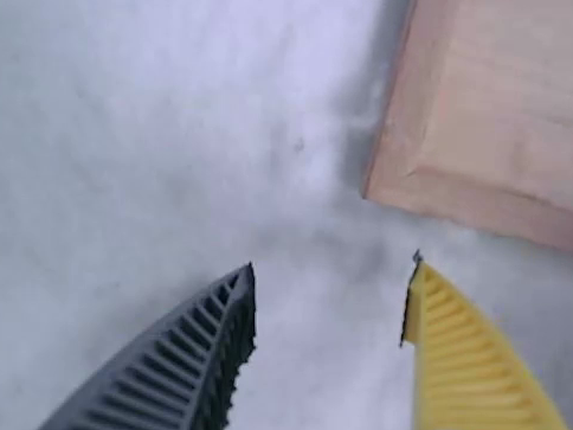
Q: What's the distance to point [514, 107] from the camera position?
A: I'd say 12.5 cm.
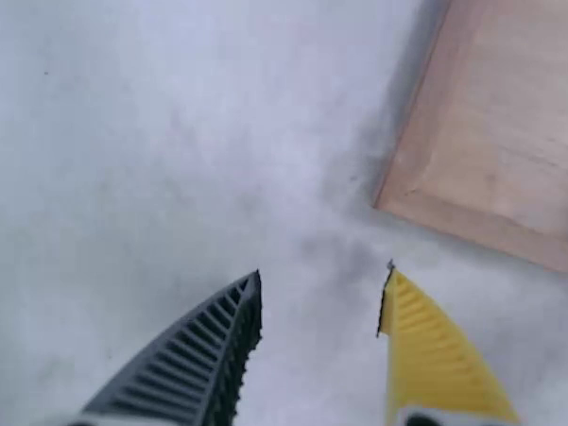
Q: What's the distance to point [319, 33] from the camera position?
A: I'd say 13.8 cm.
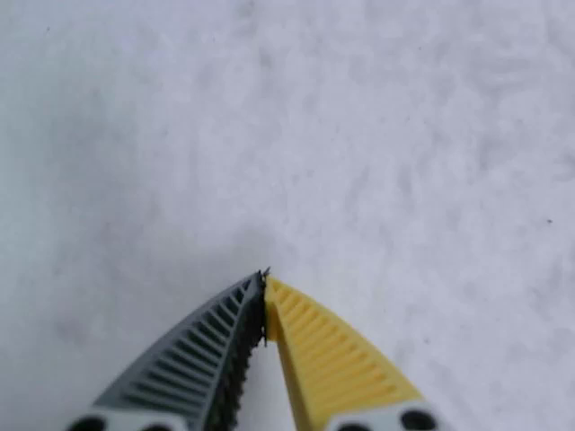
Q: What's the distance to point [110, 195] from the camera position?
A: I'd say 15.2 cm.
